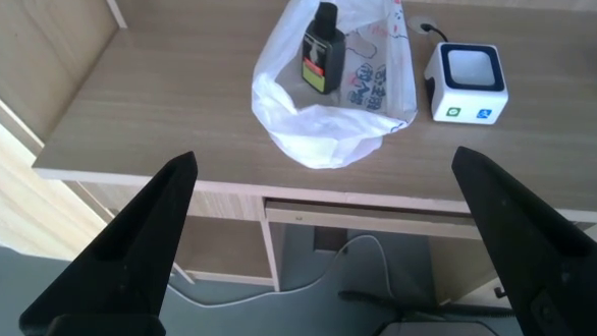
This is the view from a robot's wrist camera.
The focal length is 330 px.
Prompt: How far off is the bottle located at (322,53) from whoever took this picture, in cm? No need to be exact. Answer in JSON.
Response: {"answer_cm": 49}

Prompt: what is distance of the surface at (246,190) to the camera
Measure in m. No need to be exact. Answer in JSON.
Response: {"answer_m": 0.46}

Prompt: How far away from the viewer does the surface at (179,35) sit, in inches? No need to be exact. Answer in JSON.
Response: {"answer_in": 25}

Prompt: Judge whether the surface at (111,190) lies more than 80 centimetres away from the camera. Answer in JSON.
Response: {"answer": false}

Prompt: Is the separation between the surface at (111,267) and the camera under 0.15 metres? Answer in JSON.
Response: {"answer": true}

